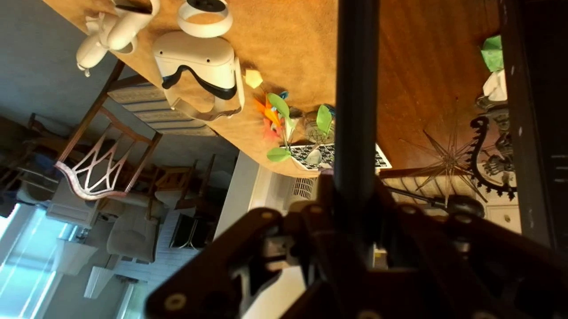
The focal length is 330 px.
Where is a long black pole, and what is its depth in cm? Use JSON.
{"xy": [356, 102], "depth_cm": 13.5}
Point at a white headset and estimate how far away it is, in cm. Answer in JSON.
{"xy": [197, 61], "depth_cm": 61.3}
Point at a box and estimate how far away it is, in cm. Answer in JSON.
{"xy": [546, 132], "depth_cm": 28.5}
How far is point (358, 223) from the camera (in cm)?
13.8
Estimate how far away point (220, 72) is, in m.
0.635
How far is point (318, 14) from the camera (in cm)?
56.5
